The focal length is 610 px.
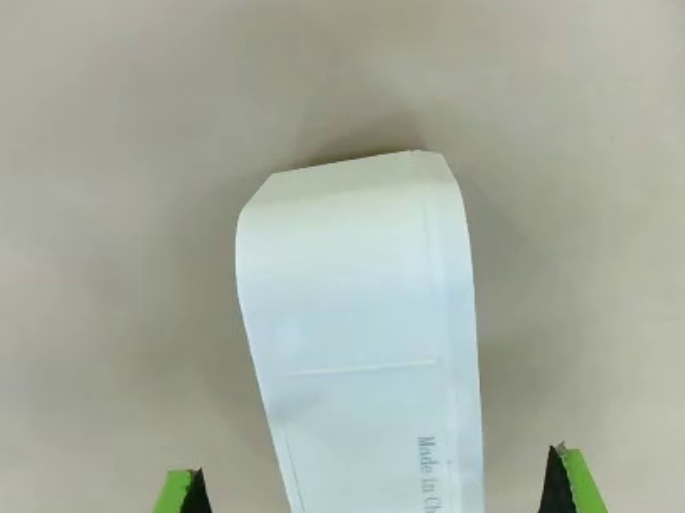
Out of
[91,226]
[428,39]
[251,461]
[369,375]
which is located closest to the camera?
[369,375]

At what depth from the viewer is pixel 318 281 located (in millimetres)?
119

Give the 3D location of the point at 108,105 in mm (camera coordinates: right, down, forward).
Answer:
(-72, -48, 176)

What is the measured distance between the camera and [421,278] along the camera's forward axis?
0.383ft

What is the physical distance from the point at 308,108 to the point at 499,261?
7.5 cm

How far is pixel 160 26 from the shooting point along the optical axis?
0.552 ft

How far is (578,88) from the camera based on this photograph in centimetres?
17.1

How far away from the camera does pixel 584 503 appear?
0.110m

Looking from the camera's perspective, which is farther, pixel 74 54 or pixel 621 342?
pixel 621 342

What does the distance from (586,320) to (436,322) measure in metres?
0.099

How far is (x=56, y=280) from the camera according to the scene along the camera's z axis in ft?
0.641

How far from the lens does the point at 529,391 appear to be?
0.670 ft

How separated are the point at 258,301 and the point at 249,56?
8.5 centimetres

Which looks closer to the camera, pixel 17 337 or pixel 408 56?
pixel 408 56

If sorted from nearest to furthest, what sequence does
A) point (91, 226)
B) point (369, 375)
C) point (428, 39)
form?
point (369, 375) → point (428, 39) → point (91, 226)

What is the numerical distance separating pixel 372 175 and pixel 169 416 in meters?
0.127

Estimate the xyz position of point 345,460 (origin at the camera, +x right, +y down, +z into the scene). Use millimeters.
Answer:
(1, 45, 132)

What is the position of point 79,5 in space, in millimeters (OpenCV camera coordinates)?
(-80, -78, 166)

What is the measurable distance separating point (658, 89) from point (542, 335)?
0.294 feet

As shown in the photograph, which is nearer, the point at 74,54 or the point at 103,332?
the point at 74,54

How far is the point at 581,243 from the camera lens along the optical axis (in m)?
0.186

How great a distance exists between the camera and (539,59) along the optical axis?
0.554ft

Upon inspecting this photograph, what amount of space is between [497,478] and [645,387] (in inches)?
2.59
